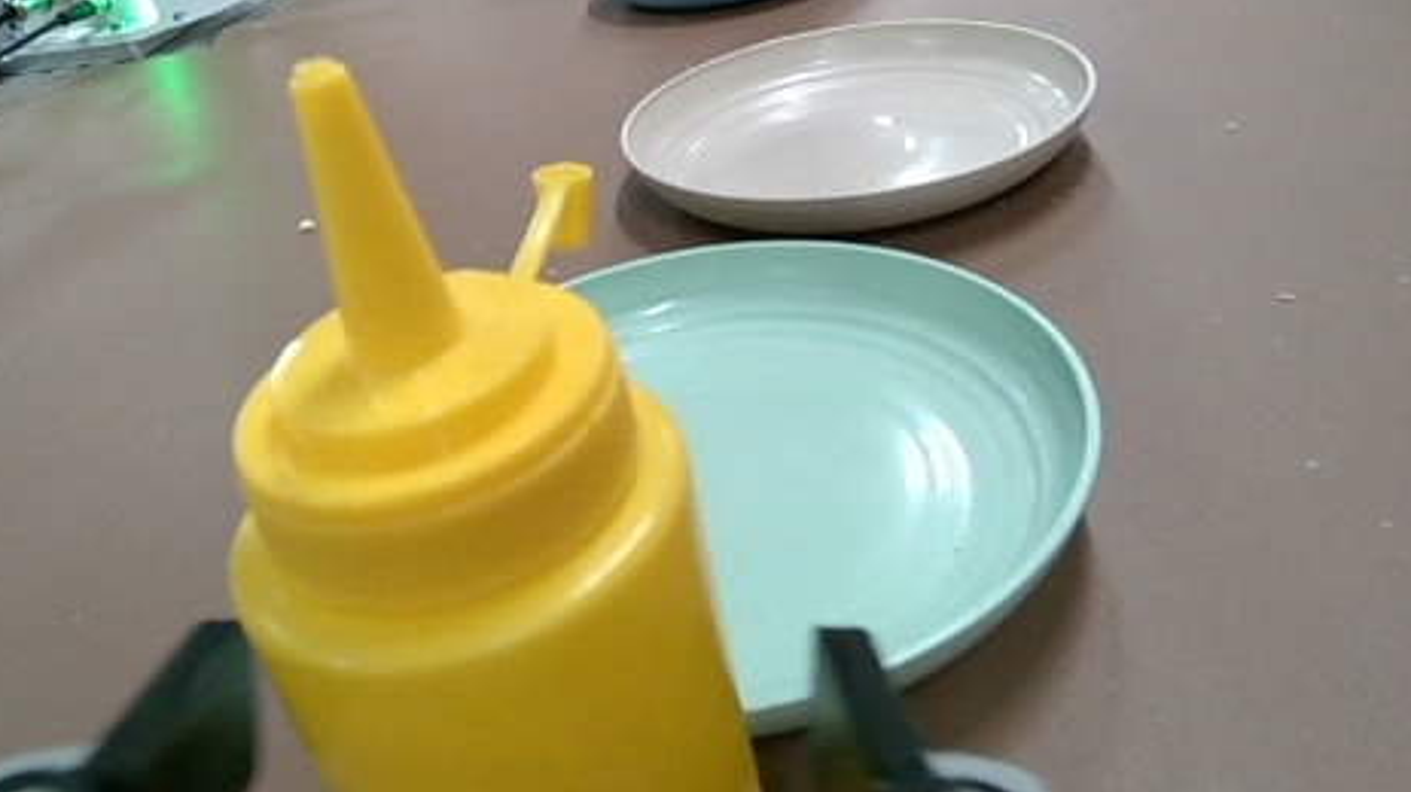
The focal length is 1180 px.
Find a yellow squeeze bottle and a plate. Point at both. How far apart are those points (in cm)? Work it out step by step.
Yellow squeeze bottle: pixel (473, 607), depth ≈ 10.1 cm
Plate: pixel (839, 129), depth ≈ 51.0 cm
Gap across the image ≈ 13.3 cm
Depth gap = 51.0 − 10.1 = 40.9 cm
Total distance = √(gap across the image² + depth gap²) = √(13.3² + 40.9²) = 43.0 cm
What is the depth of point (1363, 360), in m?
0.322
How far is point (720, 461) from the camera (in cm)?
33.0
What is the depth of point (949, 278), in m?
0.354
